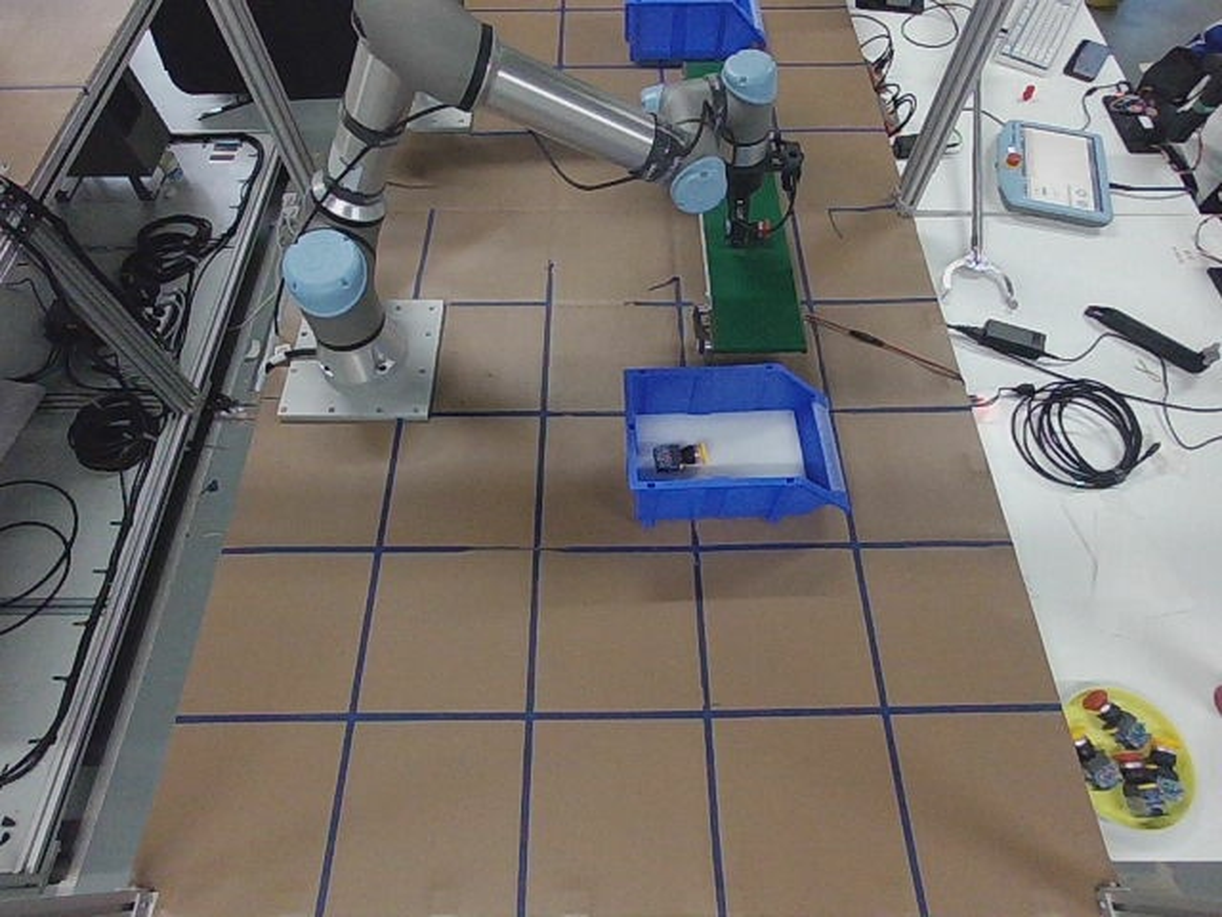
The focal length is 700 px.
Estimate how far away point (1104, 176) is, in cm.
152.2
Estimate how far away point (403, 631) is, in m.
1.004
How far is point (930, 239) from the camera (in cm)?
147.0
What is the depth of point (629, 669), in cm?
97.3
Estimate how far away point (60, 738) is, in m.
1.556
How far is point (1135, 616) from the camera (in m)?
1.073
